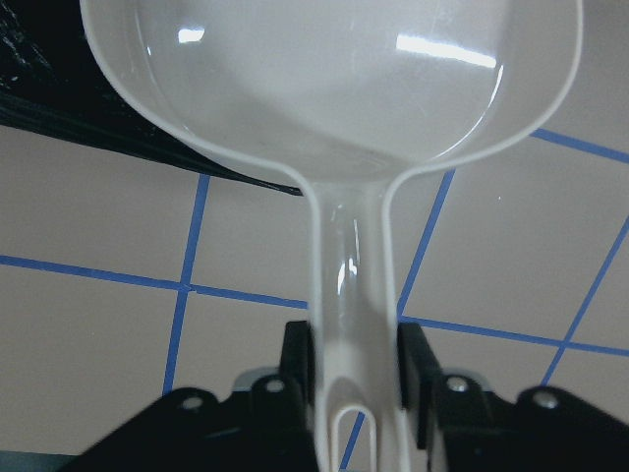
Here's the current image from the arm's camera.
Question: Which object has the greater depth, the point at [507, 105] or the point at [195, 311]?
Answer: The point at [195, 311] lies farther out.

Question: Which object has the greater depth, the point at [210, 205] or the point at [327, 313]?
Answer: The point at [210, 205] lies farther out.

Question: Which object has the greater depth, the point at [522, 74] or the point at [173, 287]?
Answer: The point at [173, 287] lies farther out.

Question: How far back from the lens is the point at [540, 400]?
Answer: That's 10.2 cm.

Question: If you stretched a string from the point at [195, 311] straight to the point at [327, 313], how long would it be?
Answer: About 34.8 cm.

